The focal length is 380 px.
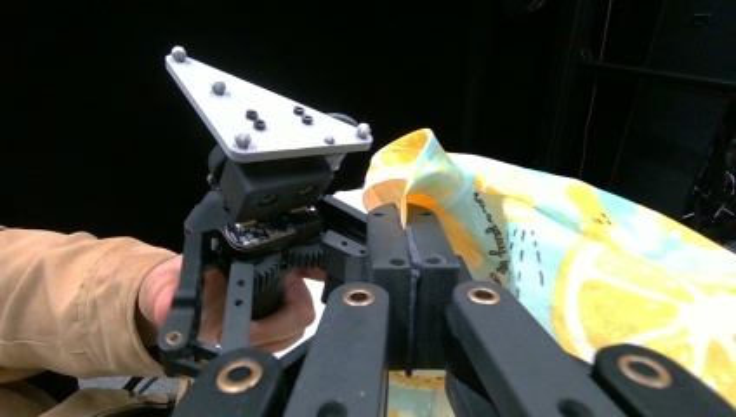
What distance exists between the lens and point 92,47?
1014 millimetres

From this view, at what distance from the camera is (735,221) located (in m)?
1.586

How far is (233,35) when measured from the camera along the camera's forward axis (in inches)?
43.72

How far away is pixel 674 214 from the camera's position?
1.404m

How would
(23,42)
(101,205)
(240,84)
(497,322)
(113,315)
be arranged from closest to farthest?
(497,322)
(240,84)
(113,315)
(23,42)
(101,205)

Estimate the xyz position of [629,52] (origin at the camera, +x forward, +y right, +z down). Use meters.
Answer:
(1.279, 0.894, -0.530)

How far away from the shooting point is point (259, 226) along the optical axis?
0.580 ft

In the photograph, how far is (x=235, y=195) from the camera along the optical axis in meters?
0.161

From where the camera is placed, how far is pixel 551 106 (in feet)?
4.757

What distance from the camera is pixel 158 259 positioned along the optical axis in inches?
8.93

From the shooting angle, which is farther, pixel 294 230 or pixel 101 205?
pixel 101 205

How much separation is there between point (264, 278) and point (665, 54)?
156.3 centimetres

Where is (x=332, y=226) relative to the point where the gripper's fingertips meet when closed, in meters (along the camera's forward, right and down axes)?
(0.091, -0.028, 0.003)

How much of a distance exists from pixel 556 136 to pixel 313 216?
59.19 inches

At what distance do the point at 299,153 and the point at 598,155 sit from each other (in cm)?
162.1

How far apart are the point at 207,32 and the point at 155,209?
59.7cm

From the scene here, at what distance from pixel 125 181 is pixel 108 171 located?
5.5 cm

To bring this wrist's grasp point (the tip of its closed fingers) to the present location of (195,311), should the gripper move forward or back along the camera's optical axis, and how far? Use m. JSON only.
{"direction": "forward", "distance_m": 0.031}

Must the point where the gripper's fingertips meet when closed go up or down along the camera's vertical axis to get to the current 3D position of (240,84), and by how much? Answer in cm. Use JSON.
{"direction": "up", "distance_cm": 6.2}

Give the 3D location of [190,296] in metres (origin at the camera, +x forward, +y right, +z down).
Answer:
(0.145, -0.069, 0.034)

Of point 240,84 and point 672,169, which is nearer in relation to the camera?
point 240,84

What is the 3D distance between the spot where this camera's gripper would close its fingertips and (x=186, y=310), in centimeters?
8.8

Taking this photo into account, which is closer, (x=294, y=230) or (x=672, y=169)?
(x=294, y=230)

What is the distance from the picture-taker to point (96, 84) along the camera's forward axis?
105.3 centimetres

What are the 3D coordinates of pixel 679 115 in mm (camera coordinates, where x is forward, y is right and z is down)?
(1283, 1069, -317)

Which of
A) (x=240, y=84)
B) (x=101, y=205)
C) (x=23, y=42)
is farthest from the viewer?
(x=101, y=205)

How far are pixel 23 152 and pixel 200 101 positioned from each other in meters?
1.320
